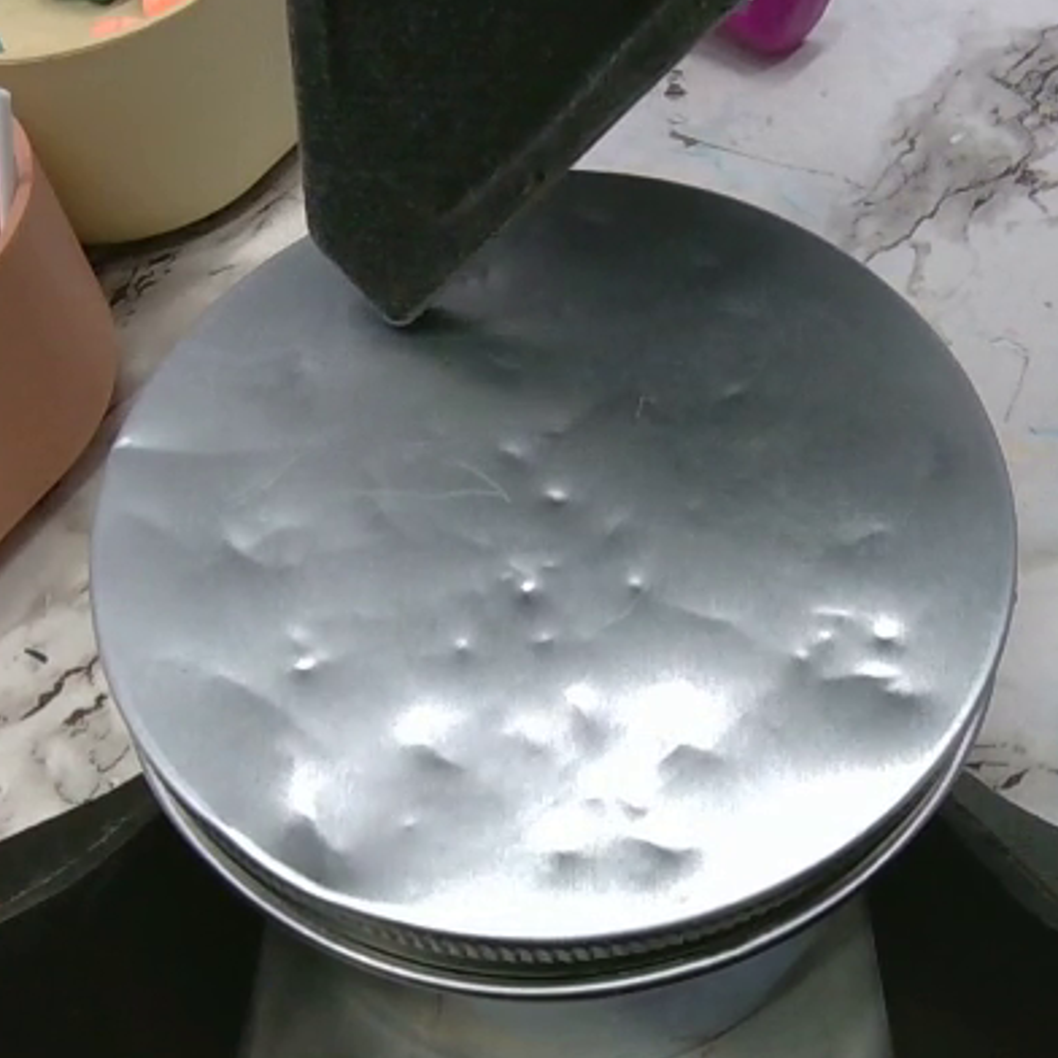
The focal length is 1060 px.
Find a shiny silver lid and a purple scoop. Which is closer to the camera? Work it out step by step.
Shiny silver lid: pixel (562, 614), depth ≈ 8.9 cm
Purple scoop: pixel (789, 4), depth ≈ 23.0 cm
Comparison: 8.9 < 23.0
Closer to the camera: shiny silver lid
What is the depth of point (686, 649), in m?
0.09
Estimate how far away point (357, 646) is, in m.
0.09
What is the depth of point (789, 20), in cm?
23.3
